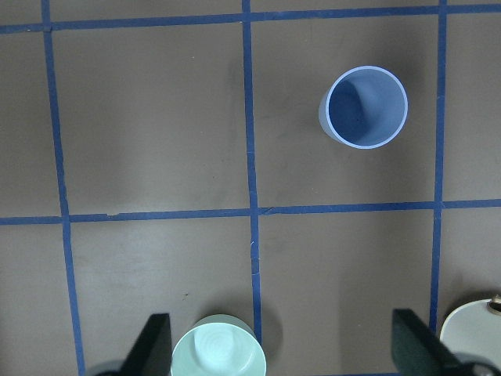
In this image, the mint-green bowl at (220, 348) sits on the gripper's left.
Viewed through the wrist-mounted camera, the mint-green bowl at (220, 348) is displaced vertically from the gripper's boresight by 19.5 cm down.
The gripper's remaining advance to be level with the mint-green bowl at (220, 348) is 31.3 cm.
